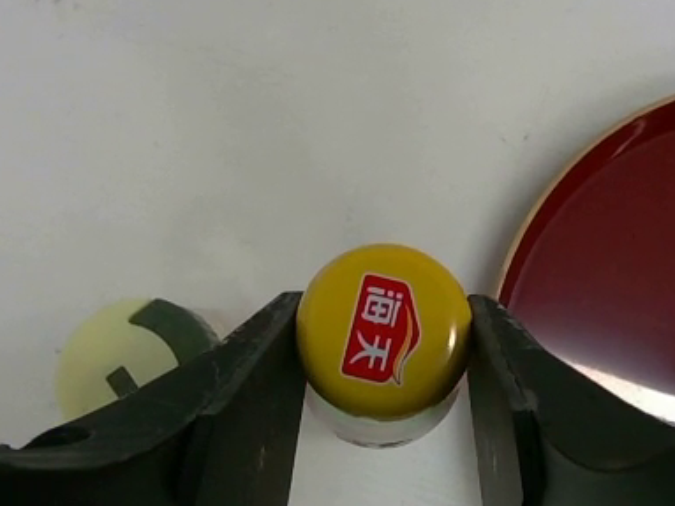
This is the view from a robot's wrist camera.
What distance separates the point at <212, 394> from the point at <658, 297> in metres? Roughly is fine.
0.27 metres
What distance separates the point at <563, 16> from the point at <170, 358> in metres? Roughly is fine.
0.27 metres
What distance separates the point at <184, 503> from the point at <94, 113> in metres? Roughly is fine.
0.31 metres
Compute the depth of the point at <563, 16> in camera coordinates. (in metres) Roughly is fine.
0.35 metres
